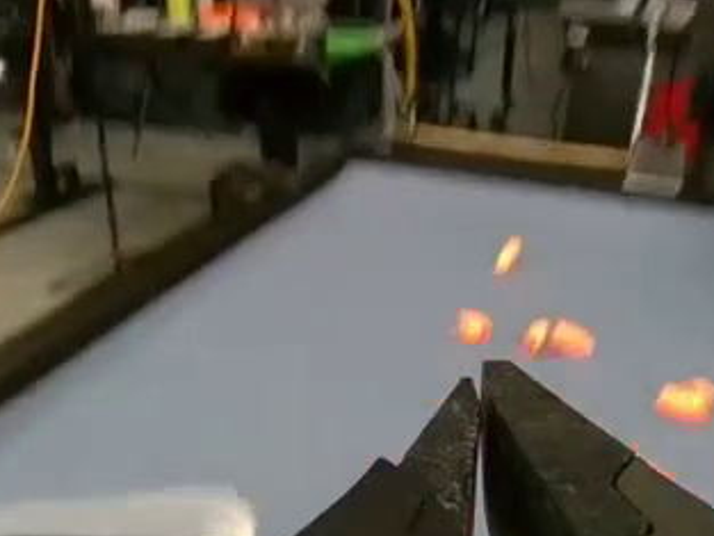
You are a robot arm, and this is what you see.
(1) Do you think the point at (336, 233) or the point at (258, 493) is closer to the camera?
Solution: the point at (258, 493)
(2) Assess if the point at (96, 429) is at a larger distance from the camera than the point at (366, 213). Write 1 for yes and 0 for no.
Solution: 0
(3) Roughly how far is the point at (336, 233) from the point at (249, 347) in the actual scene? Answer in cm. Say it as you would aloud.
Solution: nineteen centimetres
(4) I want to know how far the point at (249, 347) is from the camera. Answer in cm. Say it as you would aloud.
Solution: forty-four centimetres
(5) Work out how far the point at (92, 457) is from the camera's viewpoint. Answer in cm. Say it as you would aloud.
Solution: thirty-five centimetres
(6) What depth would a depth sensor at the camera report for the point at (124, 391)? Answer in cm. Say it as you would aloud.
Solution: forty centimetres
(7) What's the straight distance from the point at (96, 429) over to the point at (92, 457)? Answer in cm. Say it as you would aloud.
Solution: two centimetres
